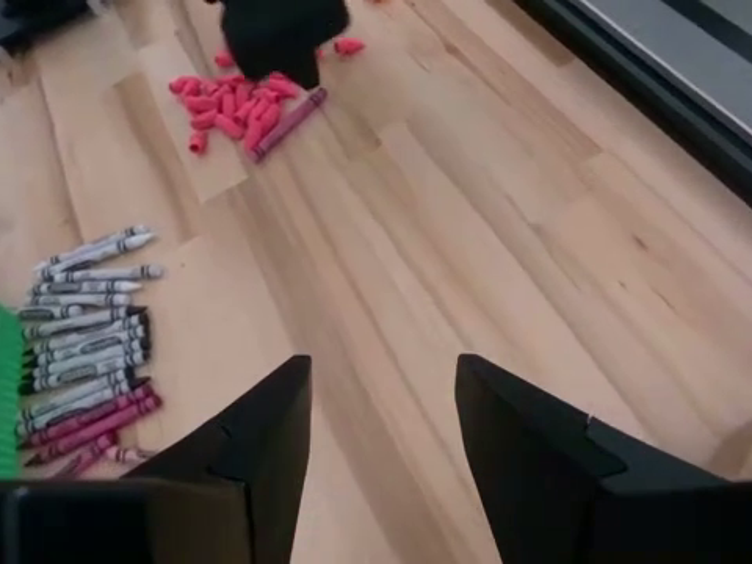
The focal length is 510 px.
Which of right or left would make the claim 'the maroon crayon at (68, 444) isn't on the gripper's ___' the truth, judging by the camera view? right
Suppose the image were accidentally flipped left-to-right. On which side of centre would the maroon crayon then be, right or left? right
